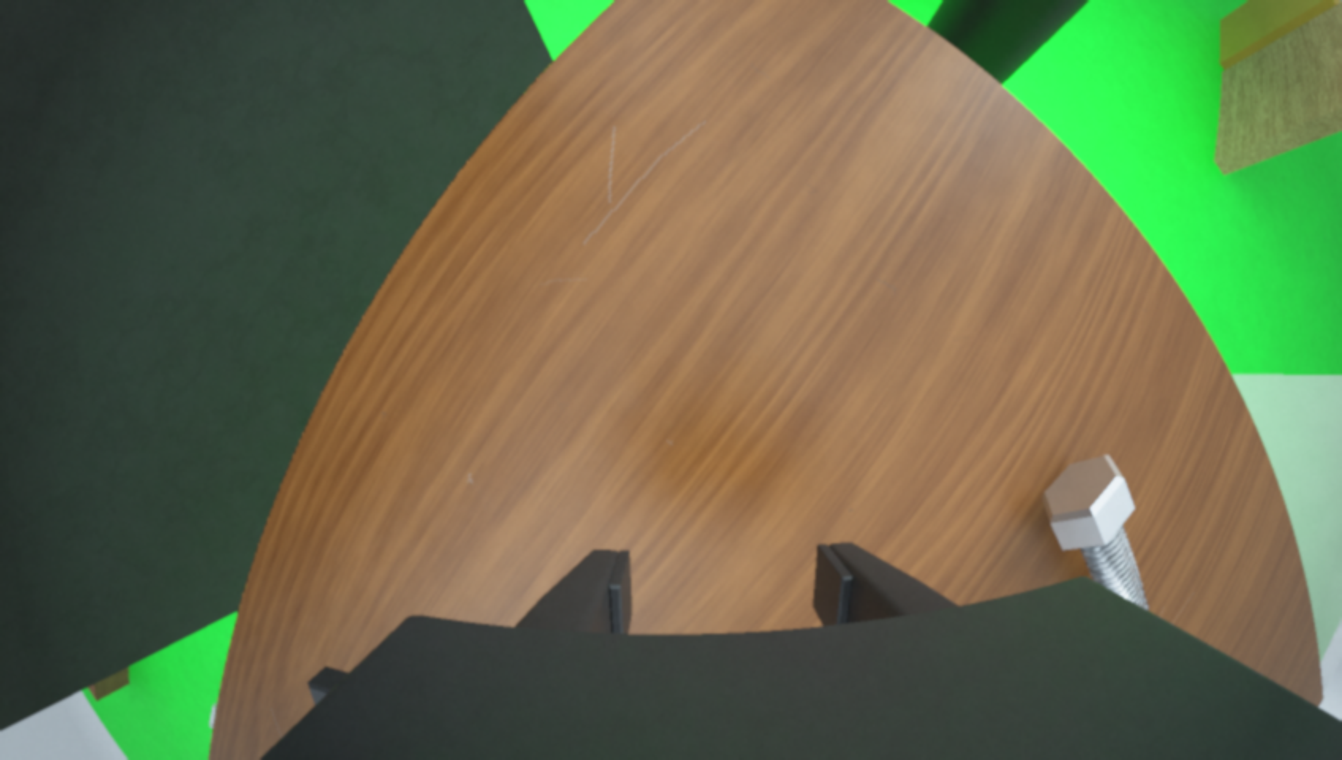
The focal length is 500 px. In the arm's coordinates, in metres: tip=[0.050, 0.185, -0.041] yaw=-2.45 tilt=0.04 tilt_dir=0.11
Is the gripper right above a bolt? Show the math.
Bolt: at (1092, 520)
Where the gripper would land: (716, 521)
Offset right in the image ~ 0.126 m
Offset up in the image ~ -0.002 m
Image right, in the arm's axes = (cos(yaw), sin(yaw)) = (cos(-2.45), sin(-2.45)) = (-0.770, -0.638)
Image up, in the arm's axes = (-sin(yaw), cos(yaw)) = (0.638, -0.770)
Move = offset right * image right + offset up * image up = 0.126 * (-0.770, -0.638) + (-0.002) * (0.638, -0.770) = (-0.098, -0.079) m
New position = tip + move = (0.050, 0.185) + (-0.098, -0.079) = (-0.048, 0.106) m
Distance to move = sqrt((-0.098)**2 + (-0.079)**2) = 0.126 m
Lined up (within 0.02 m)? 0.126 >= 0.02, so no
